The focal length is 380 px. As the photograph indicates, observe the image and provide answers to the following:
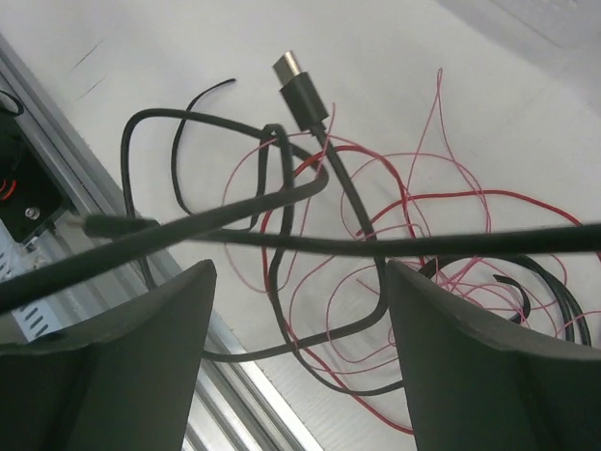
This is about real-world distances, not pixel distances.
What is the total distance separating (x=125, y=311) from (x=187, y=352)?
0.030m

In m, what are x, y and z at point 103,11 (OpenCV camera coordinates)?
(-0.236, -0.257, 0.452)

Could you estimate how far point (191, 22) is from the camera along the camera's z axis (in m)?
0.424

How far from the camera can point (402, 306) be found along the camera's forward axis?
0.127m

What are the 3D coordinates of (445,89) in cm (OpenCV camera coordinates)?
(13.6, -12.7, 35.3)

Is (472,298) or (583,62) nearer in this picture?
(472,298)

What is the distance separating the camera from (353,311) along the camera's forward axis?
0.323 m

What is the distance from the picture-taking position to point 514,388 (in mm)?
60

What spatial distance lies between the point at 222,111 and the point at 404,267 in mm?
310

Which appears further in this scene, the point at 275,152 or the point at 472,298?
the point at 275,152

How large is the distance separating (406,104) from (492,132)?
3.18 inches

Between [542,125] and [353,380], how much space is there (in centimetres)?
27.6

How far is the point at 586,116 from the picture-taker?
0.324 metres

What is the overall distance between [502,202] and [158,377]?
314mm

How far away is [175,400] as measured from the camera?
0.107 metres

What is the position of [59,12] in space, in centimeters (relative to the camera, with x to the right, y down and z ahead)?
(-29.7, -26.3, 46.5)

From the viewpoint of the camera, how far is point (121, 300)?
0.364 metres

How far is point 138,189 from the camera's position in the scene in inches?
15.31

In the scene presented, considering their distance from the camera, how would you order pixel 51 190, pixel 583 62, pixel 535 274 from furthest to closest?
pixel 51 190, pixel 583 62, pixel 535 274

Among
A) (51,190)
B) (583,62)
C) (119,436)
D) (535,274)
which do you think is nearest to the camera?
(119,436)

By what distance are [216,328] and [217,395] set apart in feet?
0.188

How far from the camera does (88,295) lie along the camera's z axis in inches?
14.61

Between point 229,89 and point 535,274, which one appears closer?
point 535,274
